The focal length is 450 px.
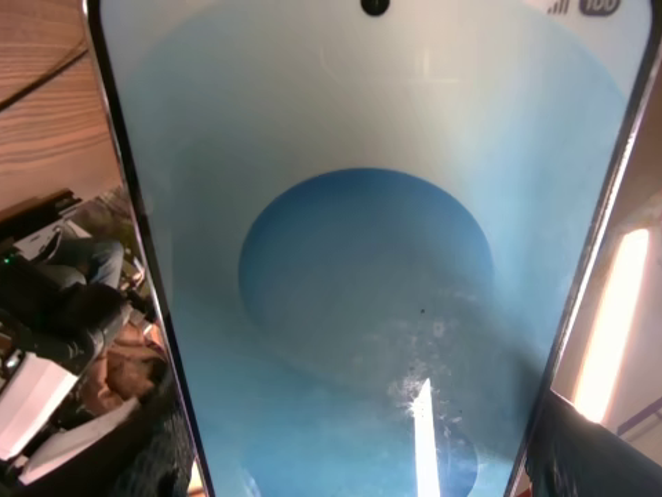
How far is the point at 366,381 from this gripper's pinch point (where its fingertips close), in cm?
1.3

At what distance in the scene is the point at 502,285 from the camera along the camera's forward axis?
7.2 cm

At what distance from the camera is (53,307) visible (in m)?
0.47

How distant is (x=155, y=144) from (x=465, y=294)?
5.4 centimetres

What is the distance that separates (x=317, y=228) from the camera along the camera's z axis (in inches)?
2.82

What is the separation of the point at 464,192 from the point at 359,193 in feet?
0.05

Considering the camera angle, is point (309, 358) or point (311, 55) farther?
point (309, 358)

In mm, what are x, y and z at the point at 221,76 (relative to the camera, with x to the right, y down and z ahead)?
(-15, -24, 63)

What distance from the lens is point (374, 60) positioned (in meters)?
0.06

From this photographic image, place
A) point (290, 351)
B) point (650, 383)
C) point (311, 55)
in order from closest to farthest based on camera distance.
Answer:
1. point (311, 55)
2. point (290, 351)
3. point (650, 383)

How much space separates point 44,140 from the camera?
426 millimetres

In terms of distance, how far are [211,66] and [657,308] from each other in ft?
9.60

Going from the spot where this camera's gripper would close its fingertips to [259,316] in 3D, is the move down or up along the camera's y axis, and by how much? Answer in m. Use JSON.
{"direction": "up", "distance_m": 0.022}

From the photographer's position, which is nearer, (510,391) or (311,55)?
(311,55)

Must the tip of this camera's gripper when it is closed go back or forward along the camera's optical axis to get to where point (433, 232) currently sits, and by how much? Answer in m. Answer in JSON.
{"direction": "back", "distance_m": 0.025}

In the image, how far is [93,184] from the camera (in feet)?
2.08

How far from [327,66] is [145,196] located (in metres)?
0.03

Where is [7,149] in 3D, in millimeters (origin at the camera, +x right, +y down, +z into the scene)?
(-265, -81, 385)

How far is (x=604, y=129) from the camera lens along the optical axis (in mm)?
59

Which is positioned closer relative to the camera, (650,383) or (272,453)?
(272,453)

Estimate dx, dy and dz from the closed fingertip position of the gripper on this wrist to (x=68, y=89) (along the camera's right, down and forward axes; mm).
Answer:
(-227, -168, 296)

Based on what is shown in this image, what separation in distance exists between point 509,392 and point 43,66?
1.280ft

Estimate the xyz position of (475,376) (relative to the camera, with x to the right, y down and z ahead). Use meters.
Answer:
(0.027, 0.024, 0.083)

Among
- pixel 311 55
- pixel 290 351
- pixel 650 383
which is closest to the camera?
pixel 311 55

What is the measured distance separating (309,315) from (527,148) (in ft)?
0.15

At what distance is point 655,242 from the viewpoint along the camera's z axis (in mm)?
2408

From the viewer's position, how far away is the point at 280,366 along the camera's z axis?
84mm
